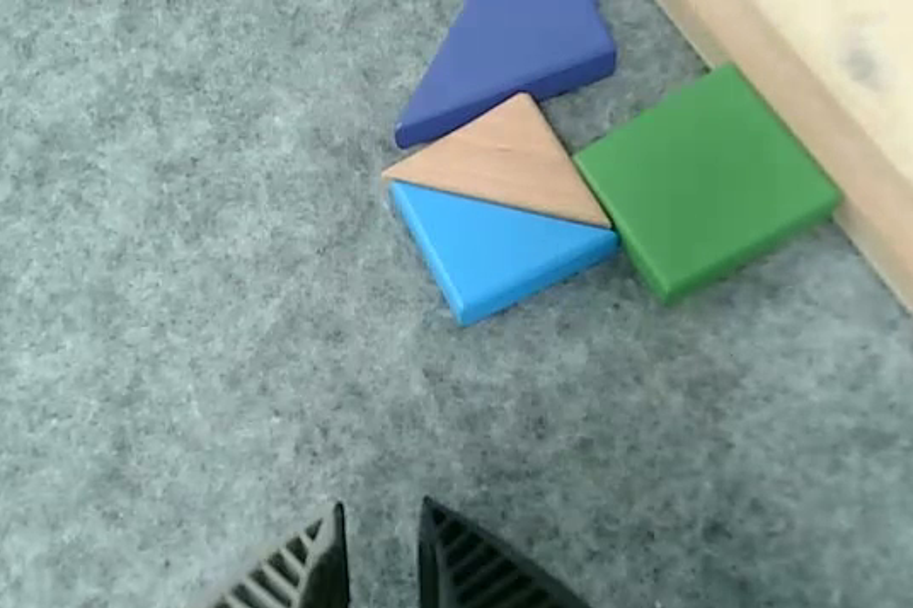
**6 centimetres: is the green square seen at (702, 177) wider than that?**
Nope.

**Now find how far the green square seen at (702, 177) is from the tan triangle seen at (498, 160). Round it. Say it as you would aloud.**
Four centimetres.

